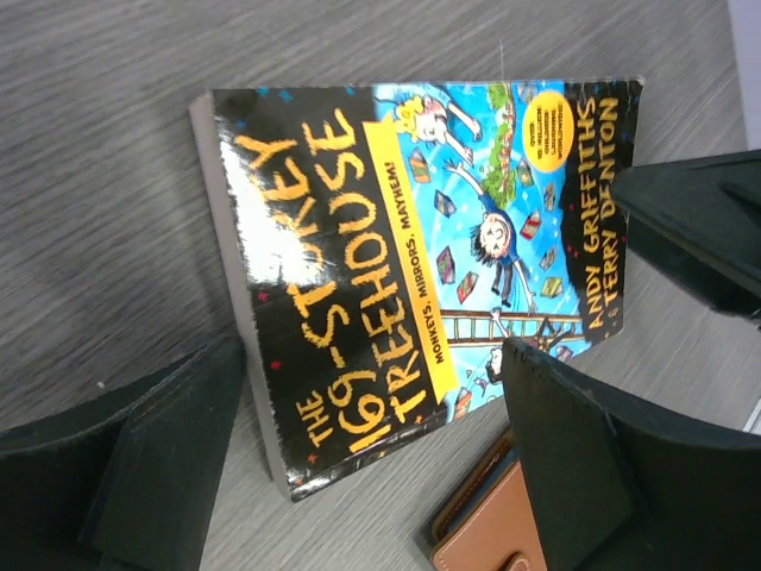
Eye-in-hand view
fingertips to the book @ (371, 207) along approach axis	3.5 cm
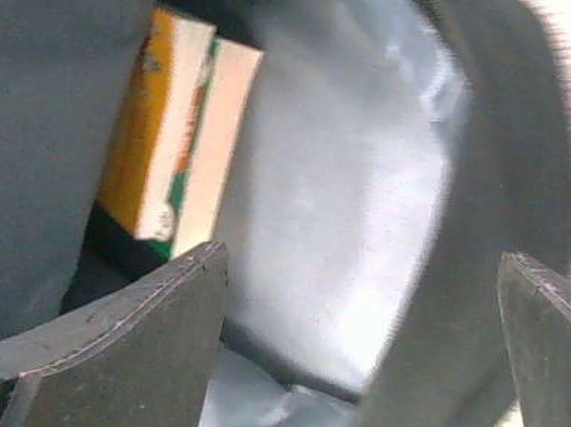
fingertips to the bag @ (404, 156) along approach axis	10.6 cm
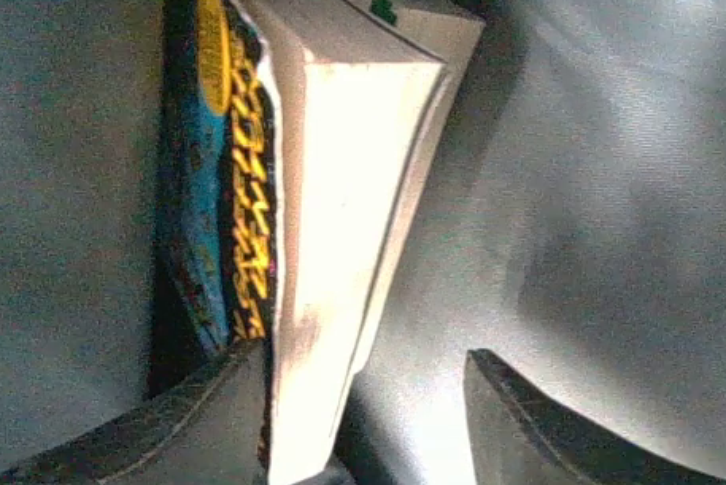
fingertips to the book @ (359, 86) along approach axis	0.8 cm
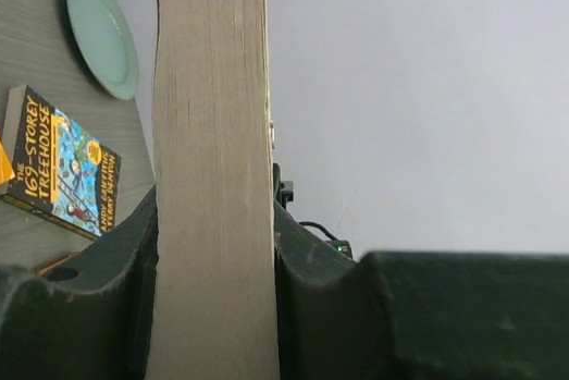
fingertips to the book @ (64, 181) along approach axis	20.0 cm
